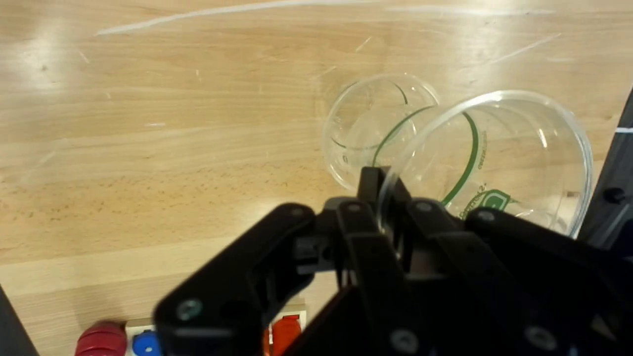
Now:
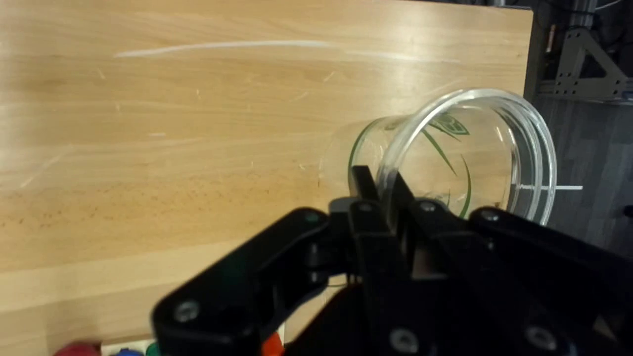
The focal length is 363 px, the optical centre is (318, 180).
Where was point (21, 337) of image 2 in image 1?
[52, 315]
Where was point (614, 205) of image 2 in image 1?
out of view
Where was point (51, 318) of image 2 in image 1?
[77, 300]
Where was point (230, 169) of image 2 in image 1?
[242, 160]
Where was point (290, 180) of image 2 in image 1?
[313, 170]
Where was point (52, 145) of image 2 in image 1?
[45, 139]
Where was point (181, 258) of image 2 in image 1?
[195, 250]
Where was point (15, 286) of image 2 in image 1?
[38, 273]
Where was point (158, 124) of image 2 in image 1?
[155, 112]
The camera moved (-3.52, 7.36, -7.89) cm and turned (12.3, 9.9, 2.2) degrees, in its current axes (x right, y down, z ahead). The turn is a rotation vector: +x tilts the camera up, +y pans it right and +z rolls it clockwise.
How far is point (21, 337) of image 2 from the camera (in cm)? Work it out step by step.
In image 1: (52, 315)
Lens distortion: small
With the camera's turn undone = (52, 315) rotated by (-12.3, -9.9, -2.2) degrees = (-98, 464)
Disparity in y = 464 - 337 = 127 px
Pixels from centre = 464 - 180 = 284 px
Depth = (focal length * move down - pixels from centre * move ahead) / disparity = (363 * 7.36 - 284 * (-7.89)) / 127 = (2671.68 - (-2240.76)) / 127 = 4912.44 / 127 = 38.7 cm
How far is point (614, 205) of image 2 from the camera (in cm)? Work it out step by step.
In image 1: out of view, so can't triangulate
Estimated depth ~ 220.1 cm
